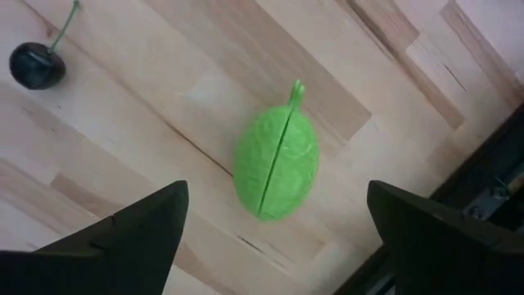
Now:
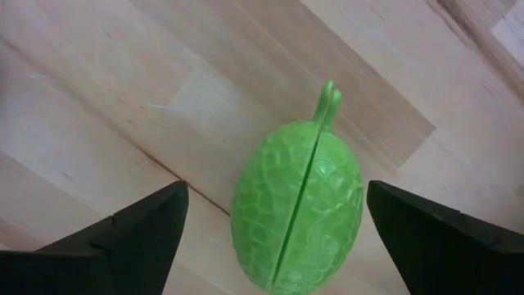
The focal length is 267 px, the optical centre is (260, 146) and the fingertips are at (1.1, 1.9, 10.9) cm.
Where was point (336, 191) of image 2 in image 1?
[301, 144]
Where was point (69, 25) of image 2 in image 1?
[123, 35]
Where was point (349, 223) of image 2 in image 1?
[309, 166]
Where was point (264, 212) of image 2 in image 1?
[256, 158]
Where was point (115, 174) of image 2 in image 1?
[149, 142]
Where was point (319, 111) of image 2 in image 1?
[291, 99]
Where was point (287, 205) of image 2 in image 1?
[270, 152]
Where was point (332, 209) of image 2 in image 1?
[298, 155]
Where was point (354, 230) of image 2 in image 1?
[313, 172]
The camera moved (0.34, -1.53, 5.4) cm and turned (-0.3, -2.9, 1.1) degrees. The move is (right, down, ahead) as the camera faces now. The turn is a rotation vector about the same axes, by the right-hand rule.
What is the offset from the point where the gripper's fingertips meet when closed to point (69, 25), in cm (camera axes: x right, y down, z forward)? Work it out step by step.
Same point in image 1: (123, 35)
Lens distortion: small
Corrected for the turn = (123, 35) rotated by (0.3, 2.9, -1.1) degrees = (137, 39)
Parallax in x = 137 − 69 = 68 px
Pixels from centre = 137 − 260 = -123 px
Depth = (focal length × move right − pixels from centre × move ahead) / parallax = (267 × 0.34 − (-123) × 5.4) / 68 = (90.78 − (-664.2)) / 68 = 754.98 / 68 = 11.1 cm
Right of the camera ≈ -8.1 cm
Down from the camera ≈ -5.1 cm
From the fingertips = (right, down, depth) − fingertips = (-8.1, -5.1, 11.1) − (1.1, 1.9, 10.9) = (-9.2, -7.0, 0.2) cm
Between the fingers? no
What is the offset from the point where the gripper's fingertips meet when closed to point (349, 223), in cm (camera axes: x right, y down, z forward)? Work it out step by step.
Same point in image 1: (309, 166)
Lens distortion: small
Corrected for the turn = (309, 166) rotated by (0.3, 2.9, -1.1) degrees = (323, 164)
Parallax in y = 164 − 223 = -59 px
Pixels from centre = 164 − 146 = 18 px
Depth = (focal length × move down − pixels from centre × move ahead) / parallax = (267 × (-1.53) − 18 × 5.4) / (-59) = (-408.51 − 97.2) / (-59) = -505.71 / (-59) = 8.6 cm
Right of the camera = (x − centre x) × depth / focal length = (349 − 260) × 8.6 / 267 = 2.9 cm
Down from the camera = (y − centre y) × depth / focal length = (223 − 146) × 8.6 / 267 = 2.5 cm
From the fingertips = (right, down, depth) − fingertips = (2.9, 2.5, 8.6) − (1.1, 1.9, 10.9) = (1.8, 0.6, -2.3) cm
Between the fingers? yes
